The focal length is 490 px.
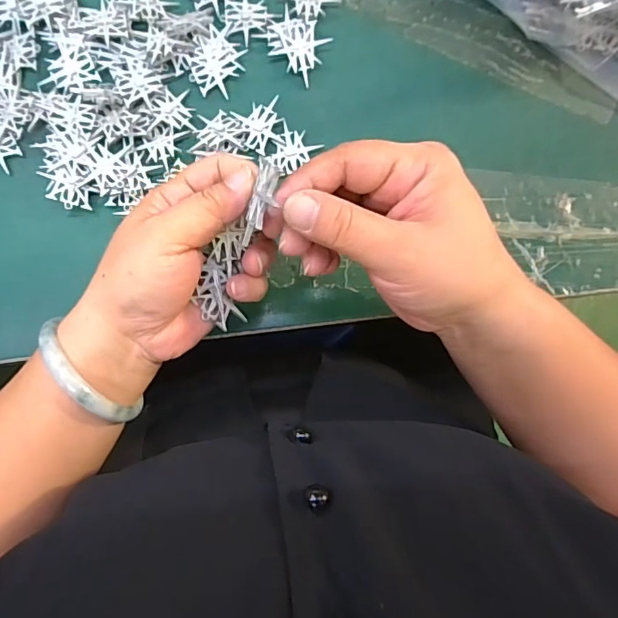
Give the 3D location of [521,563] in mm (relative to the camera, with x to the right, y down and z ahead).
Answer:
(73, 91, 177)

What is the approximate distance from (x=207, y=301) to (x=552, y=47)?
11.59 inches

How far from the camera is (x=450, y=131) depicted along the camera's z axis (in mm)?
352

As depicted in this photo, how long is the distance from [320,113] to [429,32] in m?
0.097

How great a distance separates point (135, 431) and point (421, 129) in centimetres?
28.0

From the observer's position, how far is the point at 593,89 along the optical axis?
0.367m

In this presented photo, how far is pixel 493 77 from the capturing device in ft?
1.183

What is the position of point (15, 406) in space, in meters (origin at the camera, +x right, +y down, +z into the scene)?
(-0.149, 0.049, 0.227)

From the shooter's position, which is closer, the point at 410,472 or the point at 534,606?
the point at 534,606

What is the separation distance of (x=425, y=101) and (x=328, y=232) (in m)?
0.186

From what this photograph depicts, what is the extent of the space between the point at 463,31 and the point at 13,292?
0.352 metres

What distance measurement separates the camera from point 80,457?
242 millimetres

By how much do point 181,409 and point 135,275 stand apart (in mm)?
140

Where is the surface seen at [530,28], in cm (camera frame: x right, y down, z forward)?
(14.3, -18.4, 36.0)

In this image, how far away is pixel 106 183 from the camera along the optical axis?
0.306 meters

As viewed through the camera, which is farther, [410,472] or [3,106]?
[3,106]

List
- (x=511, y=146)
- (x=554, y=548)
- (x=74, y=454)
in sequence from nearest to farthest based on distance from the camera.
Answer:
(x=554, y=548), (x=74, y=454), (x=511, y=146)

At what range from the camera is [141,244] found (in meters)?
0.217

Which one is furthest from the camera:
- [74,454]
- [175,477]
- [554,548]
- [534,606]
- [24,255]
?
[24,255]

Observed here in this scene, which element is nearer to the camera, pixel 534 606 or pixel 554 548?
pixel 534 606

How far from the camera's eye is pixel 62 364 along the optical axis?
0.223m

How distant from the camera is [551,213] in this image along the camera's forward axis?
1.151 feet

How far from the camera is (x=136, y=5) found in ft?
1.091
